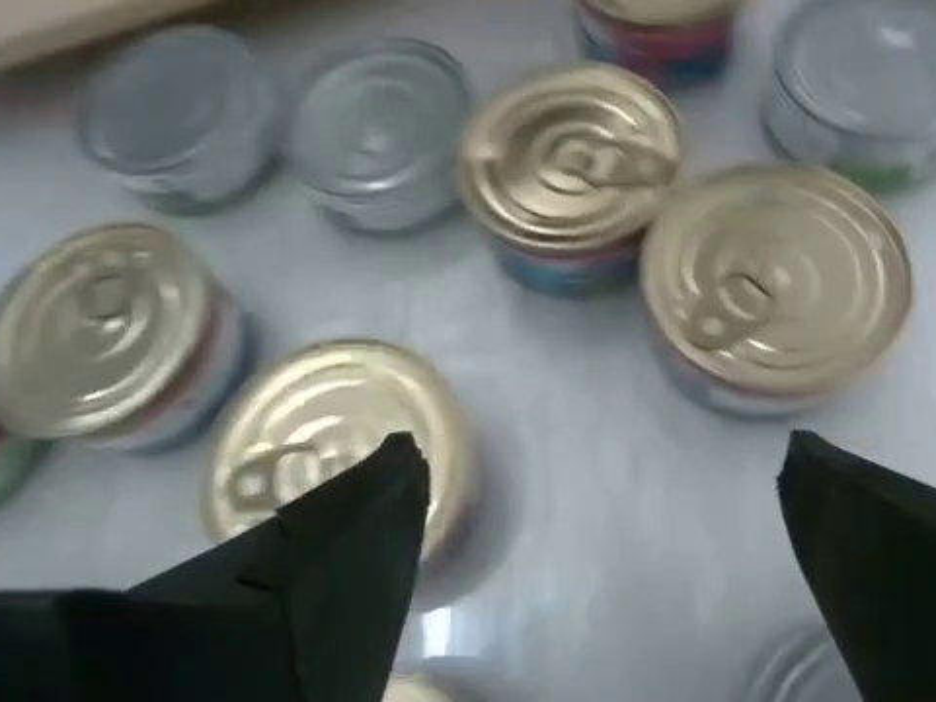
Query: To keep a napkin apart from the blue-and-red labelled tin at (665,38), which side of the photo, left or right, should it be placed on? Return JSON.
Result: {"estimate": "left"}
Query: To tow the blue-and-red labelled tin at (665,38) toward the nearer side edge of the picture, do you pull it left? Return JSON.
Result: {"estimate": "no"}
